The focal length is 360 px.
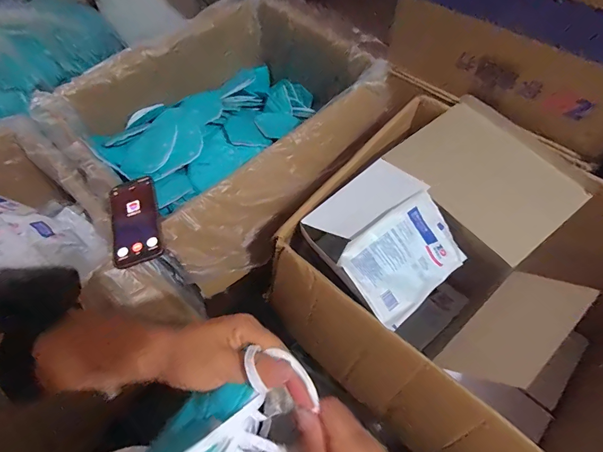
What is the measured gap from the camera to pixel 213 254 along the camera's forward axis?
23.99 inches

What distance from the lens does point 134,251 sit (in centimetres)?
51.3

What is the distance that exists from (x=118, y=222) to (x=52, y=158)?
217 mm

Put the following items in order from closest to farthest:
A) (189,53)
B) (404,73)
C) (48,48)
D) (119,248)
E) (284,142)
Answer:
1. (119,248)
2. (284,142)
3. (404,73)
4. (189,53)
5. (48,48)

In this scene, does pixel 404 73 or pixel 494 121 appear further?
pixel 404 73

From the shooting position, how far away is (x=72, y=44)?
1.123 metres

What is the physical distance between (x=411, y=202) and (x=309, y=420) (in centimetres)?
37.4

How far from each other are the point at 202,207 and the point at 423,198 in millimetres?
352

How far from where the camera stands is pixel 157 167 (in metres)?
0.689

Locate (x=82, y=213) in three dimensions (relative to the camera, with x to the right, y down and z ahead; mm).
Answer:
(-481, -27, 753)

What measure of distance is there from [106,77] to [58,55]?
54.4 centimetres

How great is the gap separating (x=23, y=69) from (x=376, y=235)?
127.9 centimetres

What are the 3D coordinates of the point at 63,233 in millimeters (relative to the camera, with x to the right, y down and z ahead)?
(-446, 14, 641)

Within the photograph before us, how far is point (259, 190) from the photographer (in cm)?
63.8

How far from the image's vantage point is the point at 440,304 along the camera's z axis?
2.252 feet

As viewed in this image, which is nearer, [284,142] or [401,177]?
[401,177]

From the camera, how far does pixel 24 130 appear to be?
26.81 inches

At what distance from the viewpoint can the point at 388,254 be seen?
520mm

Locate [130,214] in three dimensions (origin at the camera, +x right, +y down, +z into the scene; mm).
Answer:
(-270, -18, 548)

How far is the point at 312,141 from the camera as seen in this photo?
2.234 ft

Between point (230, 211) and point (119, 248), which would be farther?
point (230, 211)

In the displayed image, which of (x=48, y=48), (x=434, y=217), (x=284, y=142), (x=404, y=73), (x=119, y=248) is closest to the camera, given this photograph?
(x=119, y=248)

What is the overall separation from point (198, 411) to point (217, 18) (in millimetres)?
899
